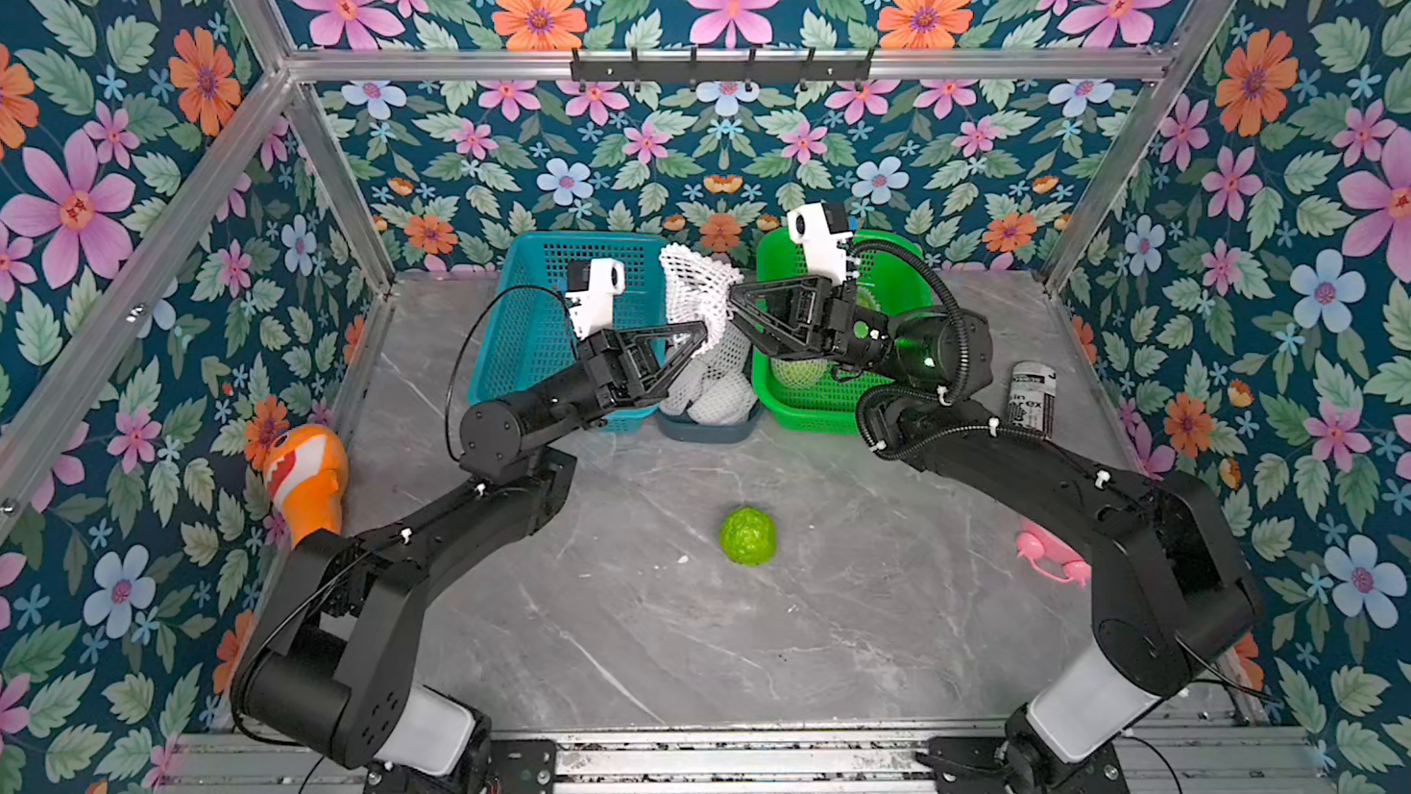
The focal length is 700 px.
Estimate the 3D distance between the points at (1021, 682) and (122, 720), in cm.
96.5
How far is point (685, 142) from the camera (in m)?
1.066
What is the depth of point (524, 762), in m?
0.757
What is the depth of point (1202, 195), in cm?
92.8
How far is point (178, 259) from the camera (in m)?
0.732
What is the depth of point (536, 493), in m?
0.631
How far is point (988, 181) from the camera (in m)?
1.120
